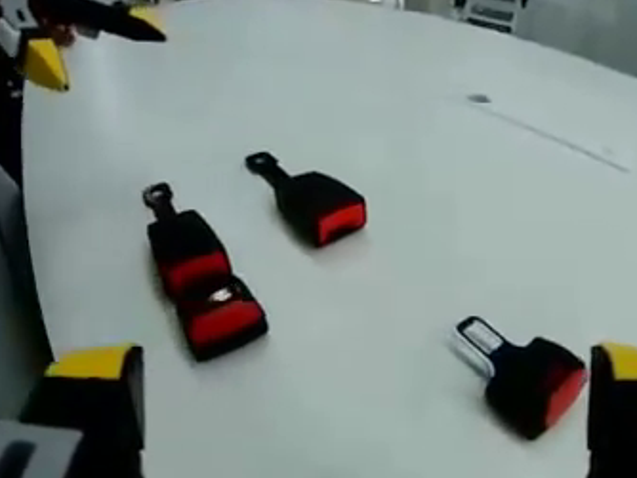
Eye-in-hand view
(1) Estimate depth: the surface at (103,199). Answer in inches.
Solution: Seen from the camera, the surface at (103,199) lies at a depth of 14.3 inches.
(2) Could you work out the distance between the surface at (205,290) and the surface at (103,199), in inches?
Solution: The distance from the surface at (205,290) to the surface at (103,199) is 7.7 inches.
(3) distance from camera to the surface at (370,259), in inches?
Solution: From the viewpoint of this photo, the surface at (370,259) is 12.0 inches away.
(4) Tell me how far into the scene the surface at (349,423) sits, measured from the camera. Answer in inches.
Solution: Looking through the camera, the surface at (349,423) is about 8.1 inches away.
(5) In this picture, how far from the camera is the surface at (50,69), in inches?
Solution: The surface at (50,69) has a depth from the camera of 8.9 inches.
(6) Say the depth of the surface at (349,155). Answer in inches.
Solution: Measured from the camera, the surface at (349,155) is 16.7 inches away.
